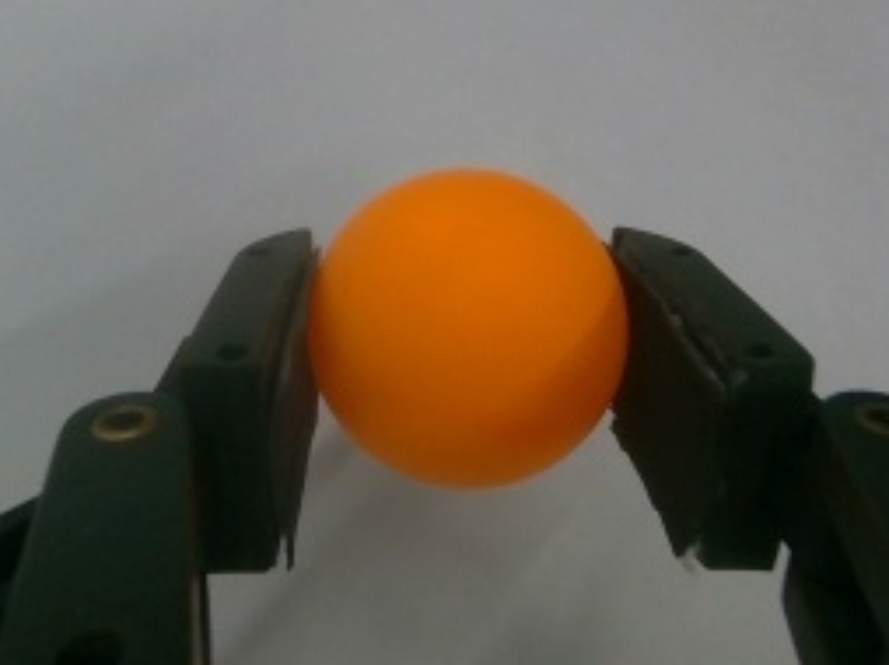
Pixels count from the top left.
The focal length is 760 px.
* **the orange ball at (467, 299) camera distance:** 7.2 cm.
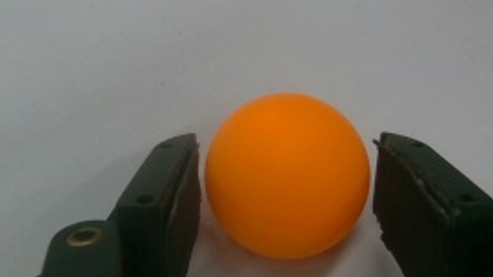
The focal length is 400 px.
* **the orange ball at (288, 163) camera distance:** 7.3 cm.
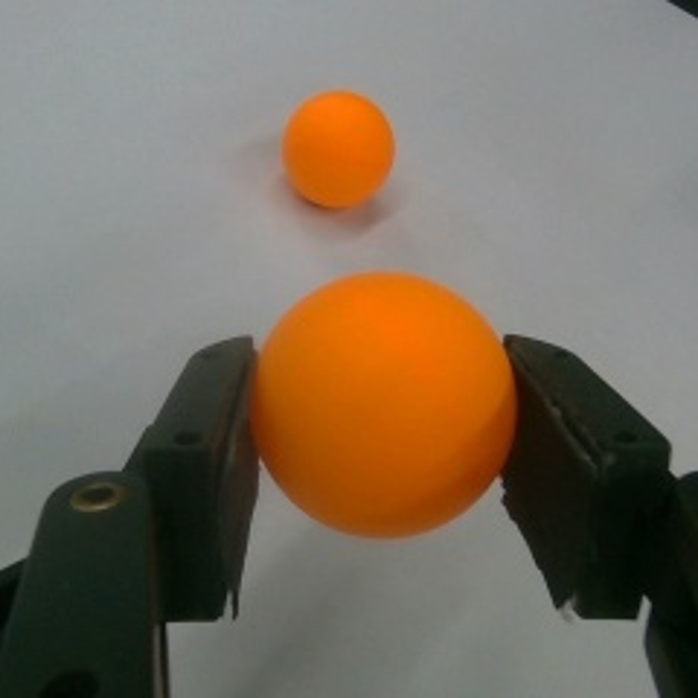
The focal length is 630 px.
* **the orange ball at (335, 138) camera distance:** 21.0 cm.
